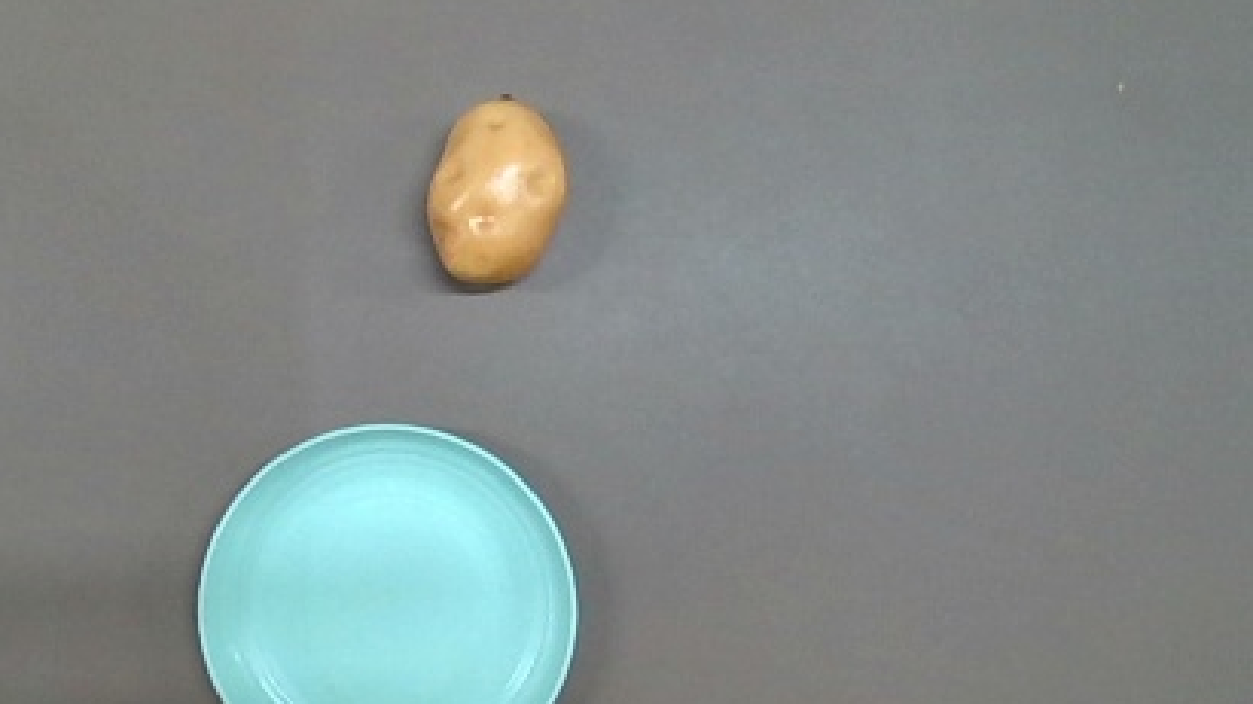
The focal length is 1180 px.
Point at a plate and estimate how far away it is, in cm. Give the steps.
Position in the image: (388, 611)
Edge pixels: (199, 612), (577, 612)
Apparent size = 577 - 199 = 378 px
Real size ≈ 19.8 cm
Distance = focal length × real size / apparent size = 1180 × 19.8 / 378 = 61.8 cm
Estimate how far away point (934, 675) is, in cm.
64.0
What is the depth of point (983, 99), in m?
0.617
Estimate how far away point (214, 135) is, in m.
0.622
